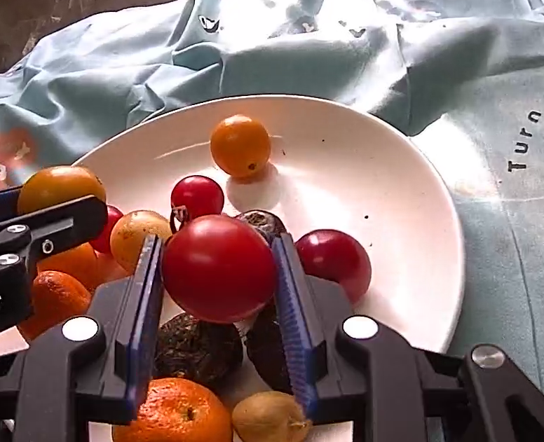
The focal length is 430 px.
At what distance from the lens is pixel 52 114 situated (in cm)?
35.4

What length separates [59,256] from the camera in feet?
0.683

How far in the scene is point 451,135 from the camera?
10.10 inches

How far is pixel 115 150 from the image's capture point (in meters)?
0.286

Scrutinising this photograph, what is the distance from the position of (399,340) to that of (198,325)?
114 millimetres

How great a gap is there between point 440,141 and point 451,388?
0.212 metres

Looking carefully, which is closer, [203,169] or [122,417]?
[122,417]

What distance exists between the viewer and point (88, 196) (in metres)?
0.167

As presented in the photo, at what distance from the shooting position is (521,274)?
17.8 cm

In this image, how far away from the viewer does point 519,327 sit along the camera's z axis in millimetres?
163

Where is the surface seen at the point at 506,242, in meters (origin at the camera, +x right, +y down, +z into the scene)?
(0.116, 0.015, 0.192)

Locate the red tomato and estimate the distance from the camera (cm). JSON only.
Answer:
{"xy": [221, 267], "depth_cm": 11.0}

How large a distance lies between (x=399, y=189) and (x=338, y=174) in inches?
1.72

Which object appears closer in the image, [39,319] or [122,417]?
[122,417]

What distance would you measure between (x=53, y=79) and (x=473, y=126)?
37.9cm

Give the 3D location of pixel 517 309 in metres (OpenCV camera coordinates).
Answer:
(0.110, 0.044, 0.168)

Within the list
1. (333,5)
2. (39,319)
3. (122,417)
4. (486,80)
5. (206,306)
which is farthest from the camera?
(333,5)

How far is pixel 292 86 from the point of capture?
1.053ft
